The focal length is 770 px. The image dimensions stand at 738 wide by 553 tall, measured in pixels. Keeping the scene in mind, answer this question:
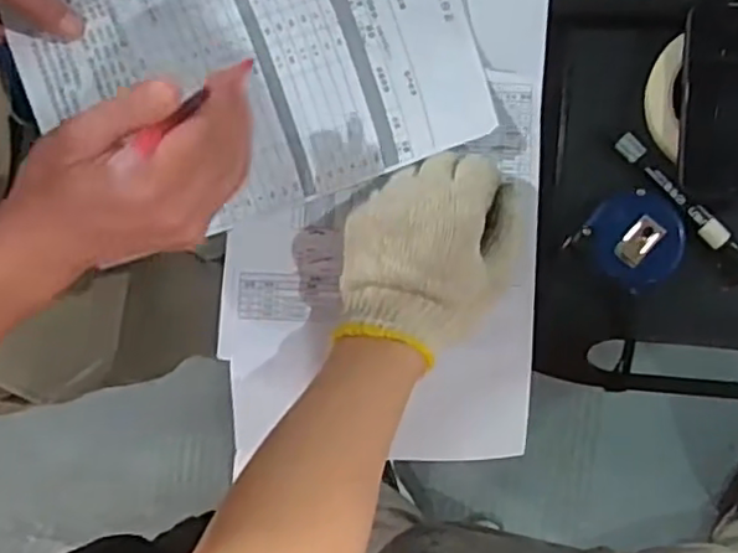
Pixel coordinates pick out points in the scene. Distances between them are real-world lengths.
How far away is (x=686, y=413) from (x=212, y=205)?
1143 millimetres

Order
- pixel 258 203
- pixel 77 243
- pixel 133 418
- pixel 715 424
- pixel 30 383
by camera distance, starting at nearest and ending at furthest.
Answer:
pixel 77 243 < pixel 258 203 < pixel 30 383 < pixel 715 424 < pixel 133 418

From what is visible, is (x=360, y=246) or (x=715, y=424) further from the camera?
(x=715, y=424)

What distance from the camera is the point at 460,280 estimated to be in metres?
0.495

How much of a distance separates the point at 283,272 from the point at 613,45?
0.282 meters

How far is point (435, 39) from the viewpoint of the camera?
0.528 meters

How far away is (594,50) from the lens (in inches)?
20.44

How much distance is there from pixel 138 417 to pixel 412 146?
1.211 m

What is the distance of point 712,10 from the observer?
482 millimetres

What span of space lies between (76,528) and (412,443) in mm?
1237

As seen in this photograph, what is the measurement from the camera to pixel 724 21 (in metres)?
0.480

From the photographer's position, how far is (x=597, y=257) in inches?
19.91

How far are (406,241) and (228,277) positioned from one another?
0.144 meters

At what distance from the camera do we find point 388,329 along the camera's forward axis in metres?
0.492

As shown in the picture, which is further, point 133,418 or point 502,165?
point 133,418

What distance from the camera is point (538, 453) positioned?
138.6cm

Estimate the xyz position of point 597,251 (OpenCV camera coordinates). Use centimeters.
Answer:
(15.5, -1.7, 50.6)

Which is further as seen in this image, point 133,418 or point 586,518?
point 133,418

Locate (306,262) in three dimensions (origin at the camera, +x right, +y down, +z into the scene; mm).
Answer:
(-41, -10, 562)

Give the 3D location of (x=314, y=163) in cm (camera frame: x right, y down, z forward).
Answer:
(-3.6, -7.9, 55.2)

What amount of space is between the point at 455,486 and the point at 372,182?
3.319 ft

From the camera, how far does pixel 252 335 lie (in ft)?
1.859

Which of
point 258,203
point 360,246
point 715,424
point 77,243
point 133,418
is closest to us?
point 77,243
